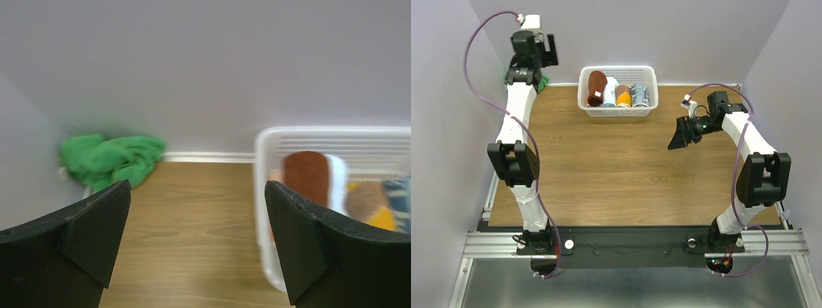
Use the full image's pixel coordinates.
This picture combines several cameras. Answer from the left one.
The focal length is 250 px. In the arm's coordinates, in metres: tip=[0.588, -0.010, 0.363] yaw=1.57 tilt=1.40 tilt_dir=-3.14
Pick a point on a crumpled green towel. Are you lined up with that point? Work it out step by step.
Crumpled green towel: at (110, 161)
Going straight down, the gripper lands at: (209, 259)
Error right in the picture: about -0.177 m
Error up in the picture: about 0.159 m
Picture right, in the arm's axes = (cos(yaw), sin(yaw)) = (cos(1.57), sin(1.57)) = (0.001, 1.000)
Picture up, in the arm's axes = (-sin(yaw), cos(yaw)) = (-1.000, 0.001)
Move = error right * picture right + error up * picture up = -0.177 * (0.001, 1.000) + 0.159 * (-1.000, 0.001) = (-0.159, -0.177) m
Target = tip + move = (0.588, -0.010) + (-0.159, -0.177) = (0.429, -0.187) m
Length of the move = sqrt((-0.159)^2 + (-0.177)^2) = 0.238 m
Lined up (within 0.02 m)? 0.238 >= 0.02, so no
